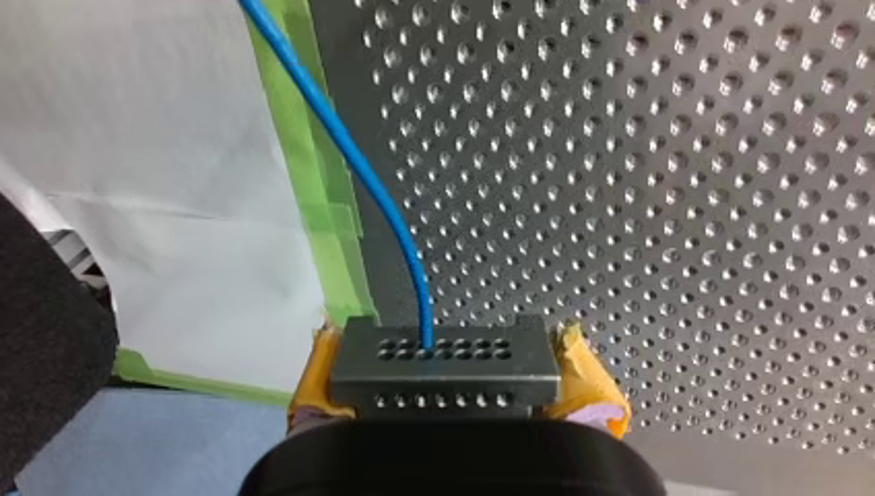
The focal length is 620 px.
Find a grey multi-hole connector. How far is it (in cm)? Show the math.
Pixel: (488, 370)
Edges: (335, 366), (556, 366)
Size in the image = 556 - 335 = 221 px
Real size ~ 4.3 cm
Distance = focal length * real size / size in the image = 620 * 4.3 / 221 = 12.1 cm
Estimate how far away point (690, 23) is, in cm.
26.7
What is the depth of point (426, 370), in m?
0.121
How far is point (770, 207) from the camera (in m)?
0.308
